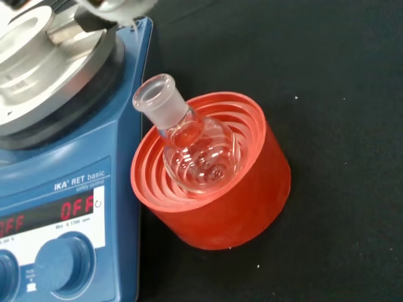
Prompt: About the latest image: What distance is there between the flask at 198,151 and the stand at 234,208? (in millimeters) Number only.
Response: 41

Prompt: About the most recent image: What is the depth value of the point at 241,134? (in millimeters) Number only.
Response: 248

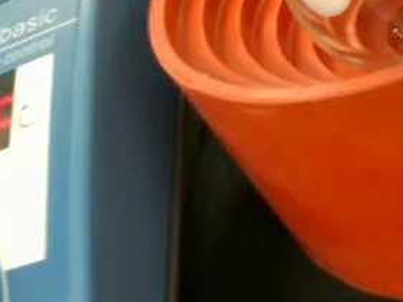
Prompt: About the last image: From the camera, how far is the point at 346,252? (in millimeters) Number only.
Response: 143

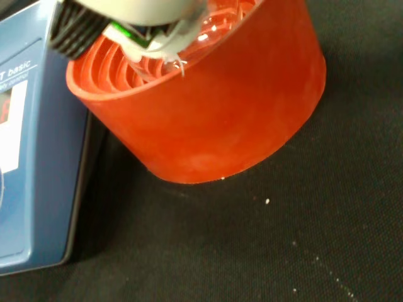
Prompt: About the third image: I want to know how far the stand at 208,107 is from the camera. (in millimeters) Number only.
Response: 122

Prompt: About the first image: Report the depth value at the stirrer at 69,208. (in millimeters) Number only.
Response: 256

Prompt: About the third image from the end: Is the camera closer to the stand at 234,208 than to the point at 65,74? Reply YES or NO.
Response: YES

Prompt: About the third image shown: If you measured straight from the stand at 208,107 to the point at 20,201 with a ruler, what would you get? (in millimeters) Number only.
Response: 75

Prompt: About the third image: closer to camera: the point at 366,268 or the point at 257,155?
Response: point at 366,268

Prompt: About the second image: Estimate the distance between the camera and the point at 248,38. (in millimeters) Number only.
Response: 156

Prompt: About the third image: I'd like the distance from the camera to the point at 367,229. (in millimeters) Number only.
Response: 107

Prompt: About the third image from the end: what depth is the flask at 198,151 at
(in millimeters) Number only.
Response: 230

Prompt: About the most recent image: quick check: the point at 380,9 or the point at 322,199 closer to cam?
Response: point at 322,199

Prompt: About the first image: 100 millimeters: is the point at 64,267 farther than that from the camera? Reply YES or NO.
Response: YES

